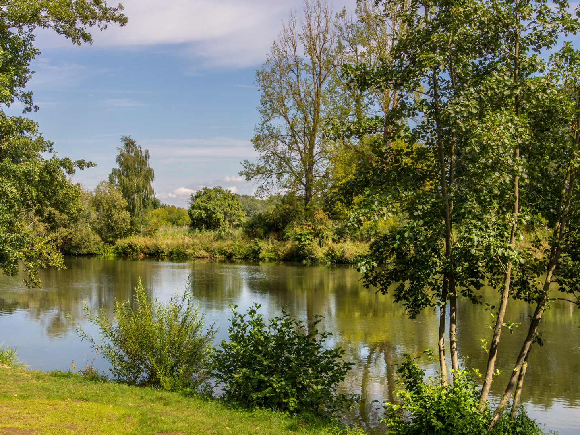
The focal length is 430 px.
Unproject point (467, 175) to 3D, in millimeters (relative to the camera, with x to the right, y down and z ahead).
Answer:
(2065, -491, 5070)

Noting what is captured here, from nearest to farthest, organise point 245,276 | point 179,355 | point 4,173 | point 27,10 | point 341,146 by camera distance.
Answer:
point 179,355 < point 4,173 < point 27,10 < point 245,276 < point 341,146

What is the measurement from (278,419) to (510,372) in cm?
519

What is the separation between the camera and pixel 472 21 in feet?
17.3

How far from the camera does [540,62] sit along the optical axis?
5258 millimetres

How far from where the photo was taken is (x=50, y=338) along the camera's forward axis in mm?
10837

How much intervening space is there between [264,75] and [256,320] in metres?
30.8

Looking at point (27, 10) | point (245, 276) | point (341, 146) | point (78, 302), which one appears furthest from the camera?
point (341, 146)

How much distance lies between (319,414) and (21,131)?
10.1 m

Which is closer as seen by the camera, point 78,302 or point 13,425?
point 13,425

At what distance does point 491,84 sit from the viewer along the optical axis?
5.00 metres

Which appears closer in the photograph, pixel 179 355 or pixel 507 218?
pixel 507 218

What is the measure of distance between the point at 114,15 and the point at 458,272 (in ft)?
43.2

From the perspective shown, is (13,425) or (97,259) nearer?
(13,425)

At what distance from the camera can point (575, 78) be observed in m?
5.27

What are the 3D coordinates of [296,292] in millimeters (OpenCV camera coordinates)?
(262, 3169, 18298)

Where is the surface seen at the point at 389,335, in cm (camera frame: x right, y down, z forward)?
(257, 305, 1124)

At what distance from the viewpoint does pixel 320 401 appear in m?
5.73

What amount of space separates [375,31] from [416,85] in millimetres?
21150

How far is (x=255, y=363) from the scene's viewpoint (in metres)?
5.98

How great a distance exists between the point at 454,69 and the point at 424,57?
65cm

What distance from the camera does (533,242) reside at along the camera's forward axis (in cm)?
628

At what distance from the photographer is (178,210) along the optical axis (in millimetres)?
76863
